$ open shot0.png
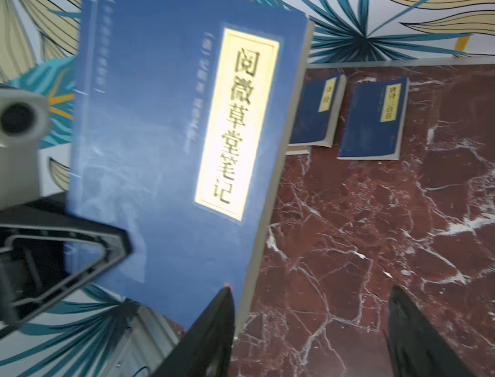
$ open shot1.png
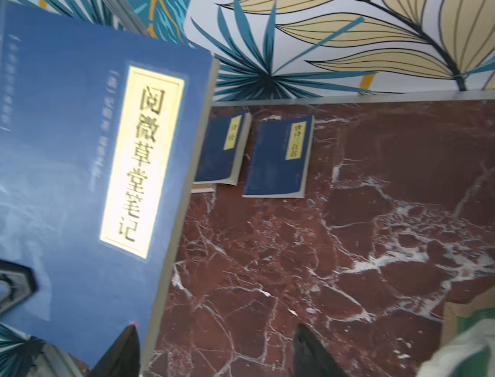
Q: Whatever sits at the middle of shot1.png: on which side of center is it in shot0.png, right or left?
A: Right.
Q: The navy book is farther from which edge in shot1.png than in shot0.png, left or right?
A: Right.
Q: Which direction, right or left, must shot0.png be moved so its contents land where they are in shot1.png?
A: Left.
